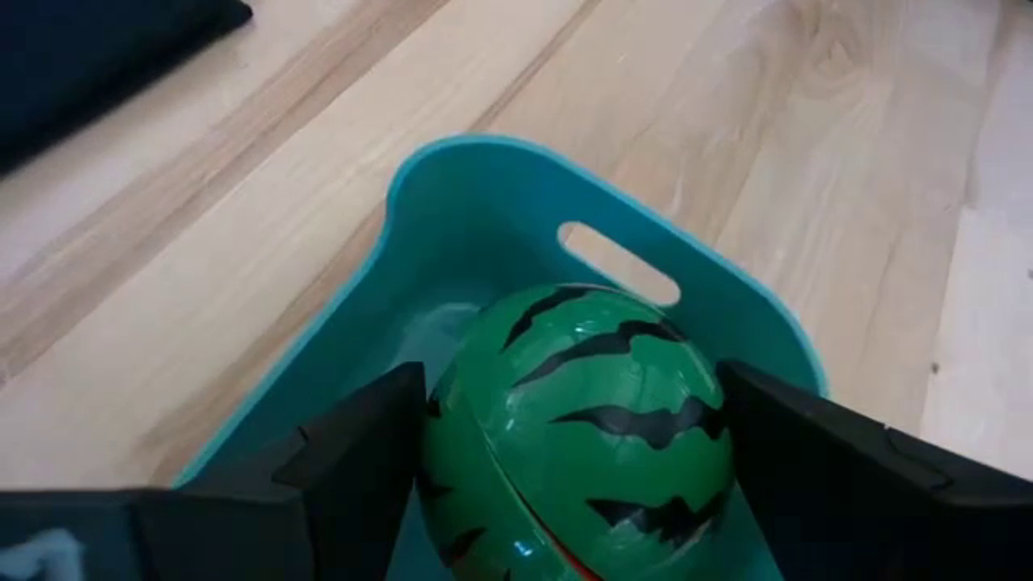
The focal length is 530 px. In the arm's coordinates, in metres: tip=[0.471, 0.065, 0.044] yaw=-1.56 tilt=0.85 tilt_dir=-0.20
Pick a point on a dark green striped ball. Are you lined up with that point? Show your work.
Dark green striped ball: at (581, 420)
Spot straight below the gripper: (569, 381)
Offset right in the image ≈ -0.008 m, ignoring height (the point only appears right of the landing spot because of the viewpoint)
Offset up in the image ≈ -0.014 m
Image right, in the arm's axes = (cos(yaw), sin(yaw)) = (cos(-1.56), sin(-1.56)) = (0.011, -1.000)
Image up, in the arm's axes = (-sin(yaw), cos(yaw)) = (1.000, 0.011)
Move = offset right × image right + offset up × image up = -0.008 × (0.011, -1.000) + (-0.014) × (1.000, 0.011) = (-0.014, 0.008) m
Target = tip + move = (0.471, 0.065) + (-0.014, 0.008) = (0.457, 0.073) m
Length of the move = √((-0.014)² + 0.008²) = 0.016 m
Lined up (within 0.02 m)? 0.016 < 0.02, so yes
